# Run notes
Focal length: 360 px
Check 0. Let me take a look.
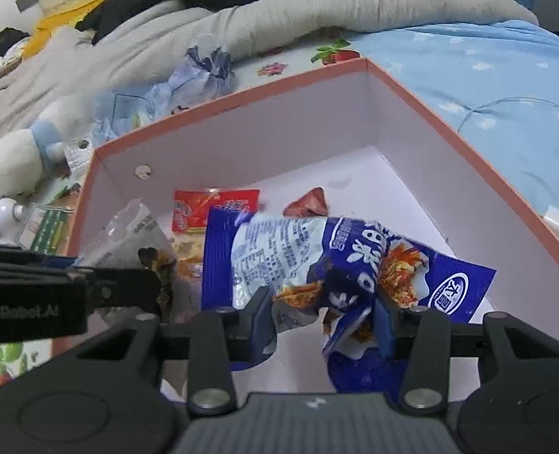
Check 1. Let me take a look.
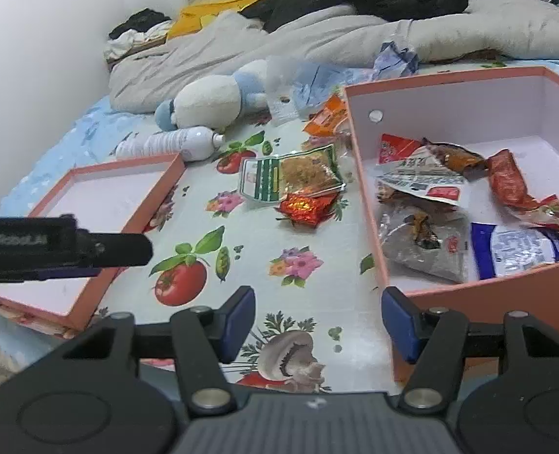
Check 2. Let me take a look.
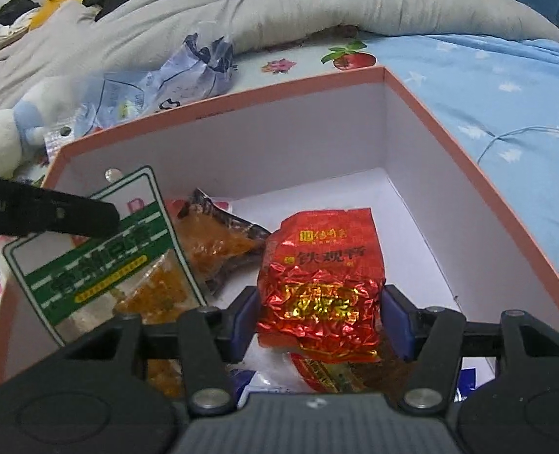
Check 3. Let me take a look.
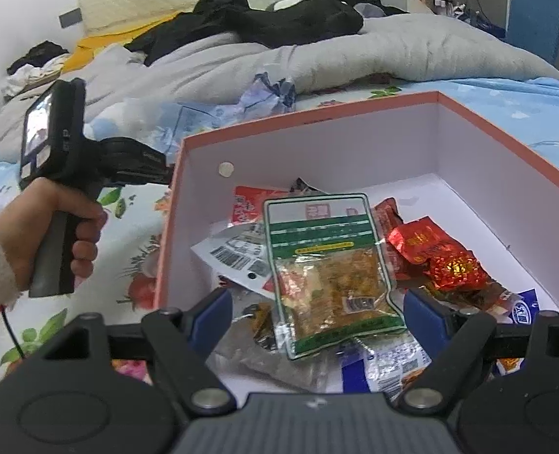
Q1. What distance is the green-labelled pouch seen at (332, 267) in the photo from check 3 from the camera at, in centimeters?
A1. Roughly 29.8 centimetres from the viewpoint.

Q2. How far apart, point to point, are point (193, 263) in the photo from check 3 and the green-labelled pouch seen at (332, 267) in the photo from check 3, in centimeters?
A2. Straight line: 11.6 centimetres.

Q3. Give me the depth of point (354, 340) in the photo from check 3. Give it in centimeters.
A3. About 25.9 centimetres.

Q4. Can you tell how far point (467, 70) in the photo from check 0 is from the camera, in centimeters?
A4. It's 49.0 centimetres away.

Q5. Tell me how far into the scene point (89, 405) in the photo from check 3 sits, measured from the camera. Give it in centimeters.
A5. Roughly 5.3 centimetres from the viewpoint.

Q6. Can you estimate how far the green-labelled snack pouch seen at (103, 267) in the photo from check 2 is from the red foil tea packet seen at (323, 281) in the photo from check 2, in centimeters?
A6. That's roughly 12.0 centimetres.

